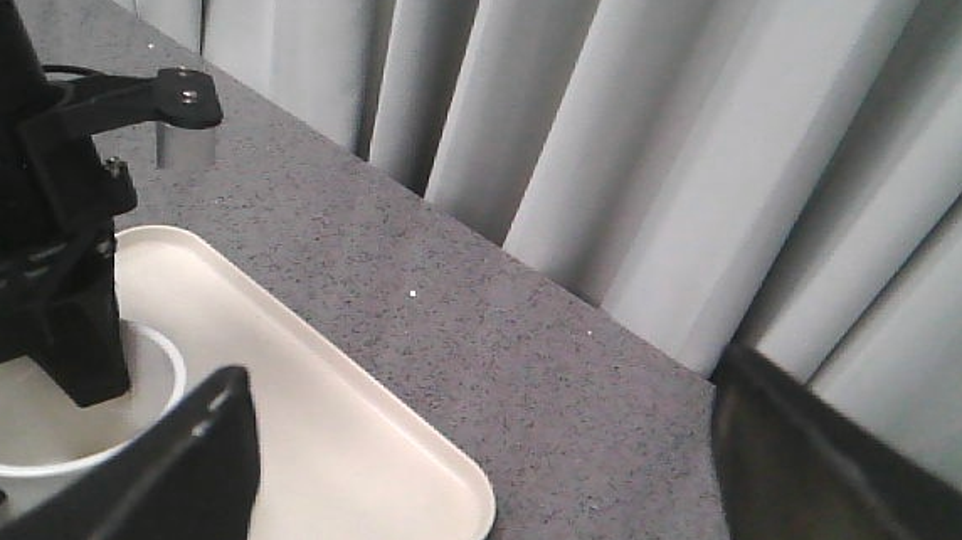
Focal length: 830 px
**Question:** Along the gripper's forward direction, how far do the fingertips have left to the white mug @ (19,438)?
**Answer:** 8.2 inches

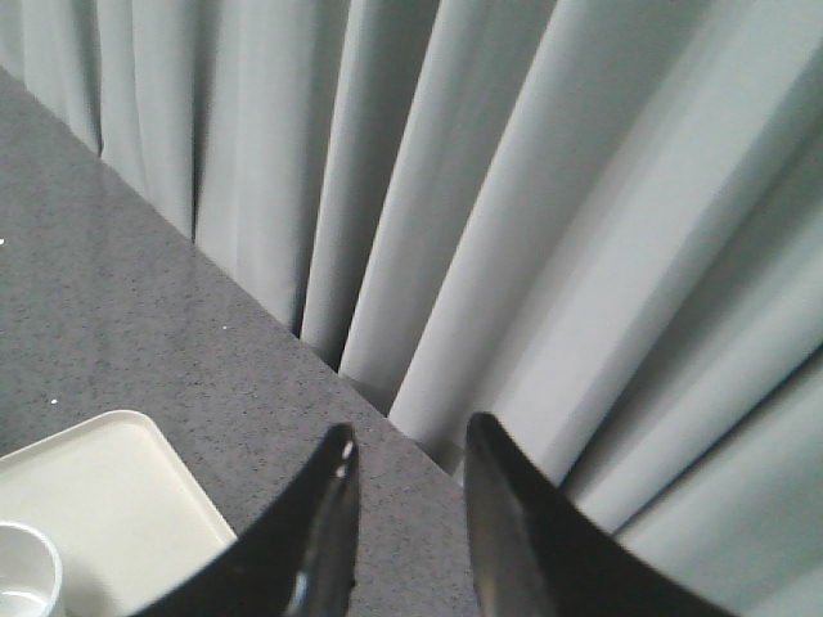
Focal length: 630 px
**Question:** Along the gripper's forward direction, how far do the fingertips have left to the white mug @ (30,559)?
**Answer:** 9.8 inches

